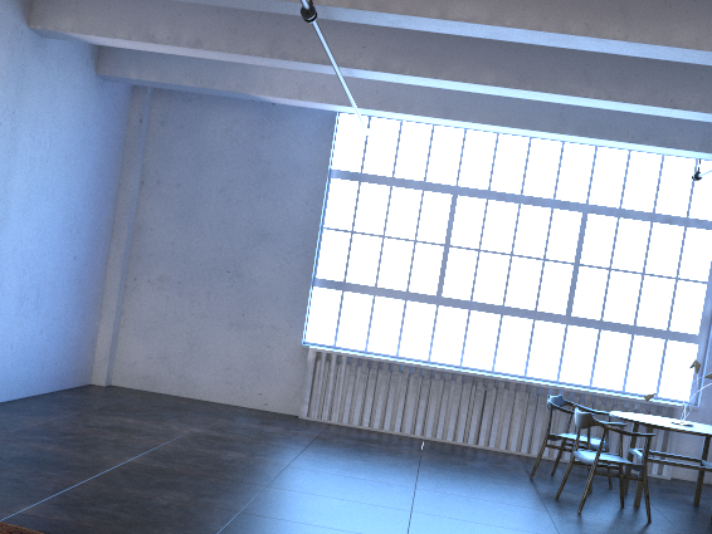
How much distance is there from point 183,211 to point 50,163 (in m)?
2.67

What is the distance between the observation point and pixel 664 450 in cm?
1296

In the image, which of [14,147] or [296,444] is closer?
[14,147]

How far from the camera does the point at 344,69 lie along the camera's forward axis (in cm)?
992

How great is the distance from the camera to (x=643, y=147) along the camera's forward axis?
11696mm

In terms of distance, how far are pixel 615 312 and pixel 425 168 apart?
2.79 meters

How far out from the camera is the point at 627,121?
11.6 m

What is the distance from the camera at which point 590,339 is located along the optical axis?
1320cm

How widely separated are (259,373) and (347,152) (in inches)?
113

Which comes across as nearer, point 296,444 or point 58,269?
point 296,444

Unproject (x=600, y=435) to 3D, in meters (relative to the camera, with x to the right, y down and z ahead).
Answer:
(2.80, 1.94, 12.82)

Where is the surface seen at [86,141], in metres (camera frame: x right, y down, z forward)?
(-2.91, -1.35, 11.99)

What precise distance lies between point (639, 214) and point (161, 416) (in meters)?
6.00

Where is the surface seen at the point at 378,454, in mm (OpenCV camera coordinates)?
(221, 1869, 11029)

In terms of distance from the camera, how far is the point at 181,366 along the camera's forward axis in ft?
44.1

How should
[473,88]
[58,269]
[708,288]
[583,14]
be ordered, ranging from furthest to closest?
[708,288] → [58,269] → [473,88] → [583,14]

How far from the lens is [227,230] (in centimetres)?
1347

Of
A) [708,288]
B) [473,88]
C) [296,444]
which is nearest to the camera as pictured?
[473,88]

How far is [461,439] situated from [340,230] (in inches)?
113

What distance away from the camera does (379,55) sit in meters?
9.81

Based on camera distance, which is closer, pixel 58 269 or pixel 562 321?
pixel 58 269

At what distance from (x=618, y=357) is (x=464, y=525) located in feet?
18.8

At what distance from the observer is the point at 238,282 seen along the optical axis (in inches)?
529
